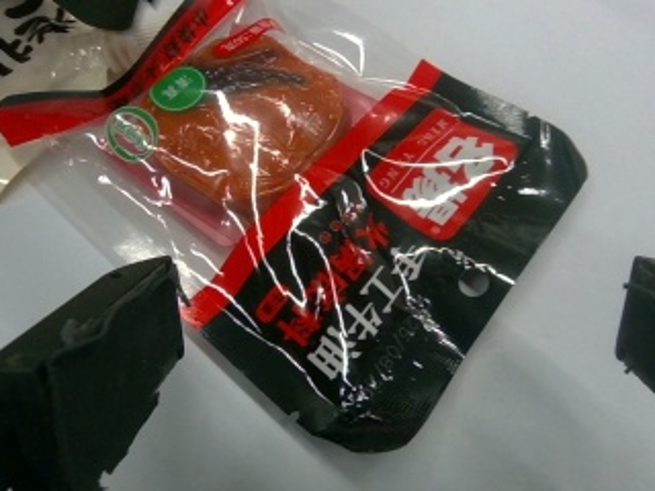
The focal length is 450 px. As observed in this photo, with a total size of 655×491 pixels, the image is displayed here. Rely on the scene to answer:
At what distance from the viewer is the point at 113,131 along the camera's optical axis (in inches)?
5.94

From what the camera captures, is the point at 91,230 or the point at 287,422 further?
the point at 91,230

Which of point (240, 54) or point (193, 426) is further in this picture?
point (240, 54)

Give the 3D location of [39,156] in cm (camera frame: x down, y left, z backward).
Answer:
(-3.1, 9.8, -15.9)

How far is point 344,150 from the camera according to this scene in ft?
0.452

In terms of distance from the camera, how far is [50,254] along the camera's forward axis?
0.499 feet

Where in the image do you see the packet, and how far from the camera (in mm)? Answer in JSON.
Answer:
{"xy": [336, 246], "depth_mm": 126}

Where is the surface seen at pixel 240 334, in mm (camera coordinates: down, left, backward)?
(24, 23, -122)

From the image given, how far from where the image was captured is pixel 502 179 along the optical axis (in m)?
0.134

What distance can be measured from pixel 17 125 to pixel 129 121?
0.039m

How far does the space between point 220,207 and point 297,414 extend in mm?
64

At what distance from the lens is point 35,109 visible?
0.155 m

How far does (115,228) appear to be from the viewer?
0.153m

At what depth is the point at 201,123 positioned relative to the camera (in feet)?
0.472

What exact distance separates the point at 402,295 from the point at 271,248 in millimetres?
39

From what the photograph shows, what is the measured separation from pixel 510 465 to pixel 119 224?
0.459 ft

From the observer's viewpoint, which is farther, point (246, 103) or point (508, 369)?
point (246, 103)

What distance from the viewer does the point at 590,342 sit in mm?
121
